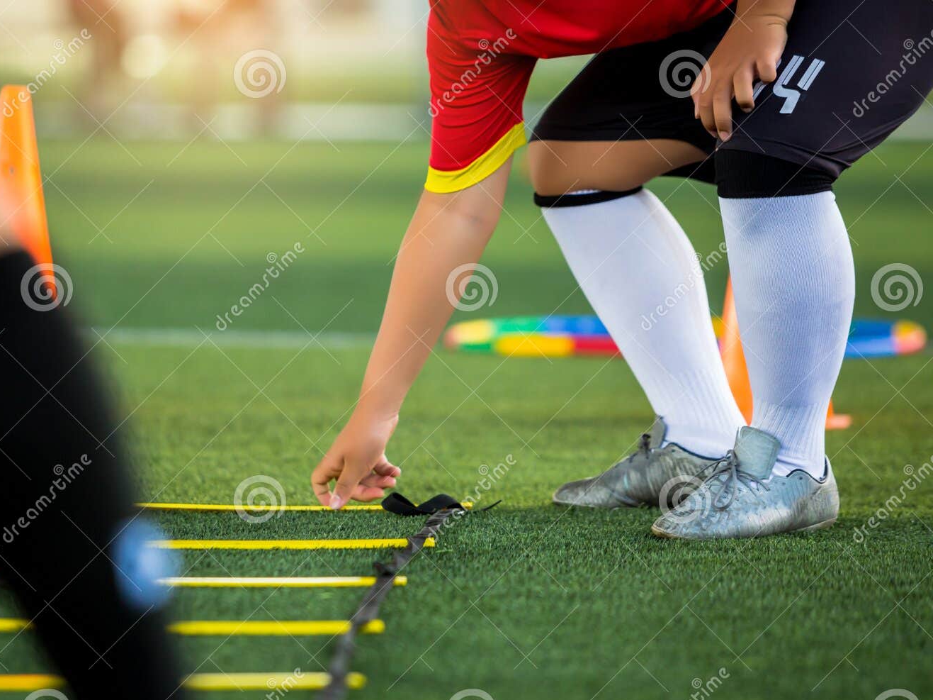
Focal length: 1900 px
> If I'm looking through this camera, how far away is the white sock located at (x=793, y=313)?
It's roughly 2.14 m from the lens.
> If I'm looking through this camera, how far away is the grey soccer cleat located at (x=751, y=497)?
It's roughly 2.20 m from the lens.
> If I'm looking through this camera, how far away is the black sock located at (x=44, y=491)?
It's roughly 1.34 m from the lens.
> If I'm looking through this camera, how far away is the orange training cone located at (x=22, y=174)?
It's roughly 2.55 m from the lens.
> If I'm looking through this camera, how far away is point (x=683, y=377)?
It's roughly 2.38 m from the lens.
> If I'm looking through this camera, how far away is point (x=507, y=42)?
It's roughly 2.14 m from the lens.
